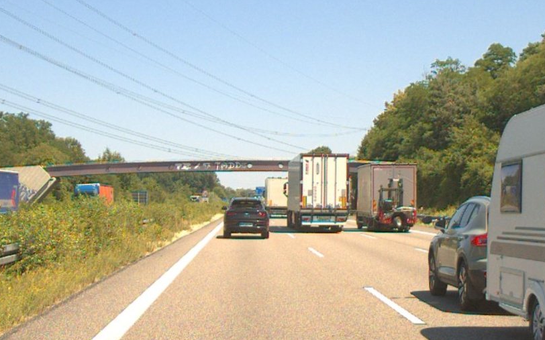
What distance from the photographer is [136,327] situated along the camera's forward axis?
13.2 metres

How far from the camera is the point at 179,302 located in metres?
16.6

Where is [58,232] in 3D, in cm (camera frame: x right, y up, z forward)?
(-410, -113, 2069)

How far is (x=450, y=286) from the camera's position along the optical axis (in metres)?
17.1

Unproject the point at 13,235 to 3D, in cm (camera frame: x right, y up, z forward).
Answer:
(-451, -108, 1883)

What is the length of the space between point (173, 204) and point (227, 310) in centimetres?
4495

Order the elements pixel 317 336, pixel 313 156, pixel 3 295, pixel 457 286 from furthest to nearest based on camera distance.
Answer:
pixel 313 156 → pixel 457 286 → pixel 3 295 → pixel 317 336

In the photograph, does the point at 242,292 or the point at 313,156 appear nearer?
the point at 242,292

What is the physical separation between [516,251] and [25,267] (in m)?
10.4

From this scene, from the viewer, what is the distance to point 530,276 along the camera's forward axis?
11.6 meters

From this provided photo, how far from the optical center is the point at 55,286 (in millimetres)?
17014

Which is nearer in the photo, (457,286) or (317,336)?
(317,336)

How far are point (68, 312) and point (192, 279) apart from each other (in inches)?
260

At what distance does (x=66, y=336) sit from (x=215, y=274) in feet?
35.0

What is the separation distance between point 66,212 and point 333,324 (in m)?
10.9

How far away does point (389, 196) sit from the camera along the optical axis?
2360 inches

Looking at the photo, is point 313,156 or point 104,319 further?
point 313,156

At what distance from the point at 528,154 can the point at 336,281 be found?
9.61 metres

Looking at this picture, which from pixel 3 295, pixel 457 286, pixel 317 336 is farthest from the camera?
pixel 457 286

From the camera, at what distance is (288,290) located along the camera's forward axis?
62.6ft

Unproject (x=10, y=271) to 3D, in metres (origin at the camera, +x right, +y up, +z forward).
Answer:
(-3.89, -1.45, 16.07)

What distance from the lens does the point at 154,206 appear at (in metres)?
49.4

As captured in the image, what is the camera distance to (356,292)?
1864 centimetres
